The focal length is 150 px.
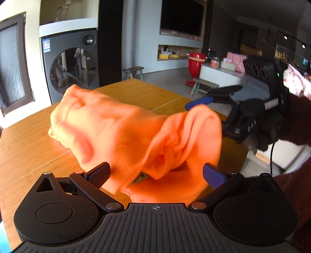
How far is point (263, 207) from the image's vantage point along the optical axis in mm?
46

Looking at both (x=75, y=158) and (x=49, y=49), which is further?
(x=49, y=49)

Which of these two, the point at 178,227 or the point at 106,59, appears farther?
the point at 106,59

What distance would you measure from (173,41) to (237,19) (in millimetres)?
4718

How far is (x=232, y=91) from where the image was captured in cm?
24.8

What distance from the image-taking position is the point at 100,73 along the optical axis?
1.566m

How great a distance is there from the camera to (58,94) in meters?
1.291

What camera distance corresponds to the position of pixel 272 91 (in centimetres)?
16.8

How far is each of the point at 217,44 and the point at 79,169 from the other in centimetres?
551.6

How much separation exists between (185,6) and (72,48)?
2829 mm

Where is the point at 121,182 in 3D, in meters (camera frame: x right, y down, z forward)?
(-0.040, 0.063, 0.158)

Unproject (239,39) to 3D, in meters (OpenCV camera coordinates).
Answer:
(3.924, -4.132, 5.017)

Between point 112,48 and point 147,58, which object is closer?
point 112,48

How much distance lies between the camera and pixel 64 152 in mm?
255

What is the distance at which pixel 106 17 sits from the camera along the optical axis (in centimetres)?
123.2

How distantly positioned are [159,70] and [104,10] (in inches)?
73.27

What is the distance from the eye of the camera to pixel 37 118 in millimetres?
345
